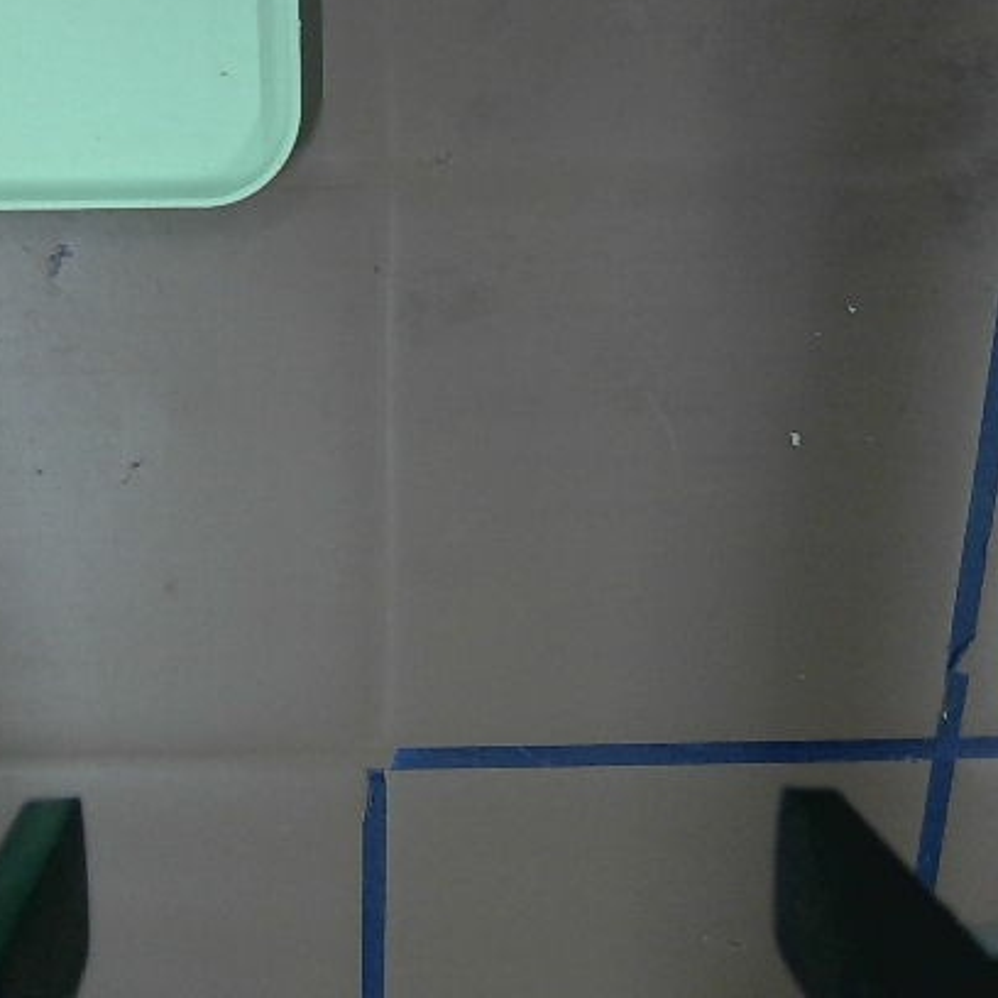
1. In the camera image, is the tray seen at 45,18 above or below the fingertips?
above
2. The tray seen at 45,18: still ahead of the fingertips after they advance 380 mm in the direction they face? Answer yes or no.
no
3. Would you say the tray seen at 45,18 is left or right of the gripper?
left
